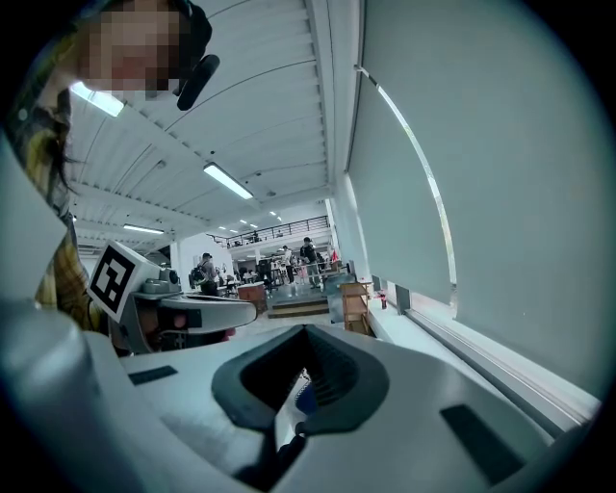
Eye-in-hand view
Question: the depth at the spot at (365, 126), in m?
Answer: 1.09 m

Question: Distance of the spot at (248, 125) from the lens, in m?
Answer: 1.38 m

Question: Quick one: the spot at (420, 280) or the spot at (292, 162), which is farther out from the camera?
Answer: the spot at (292, 162)

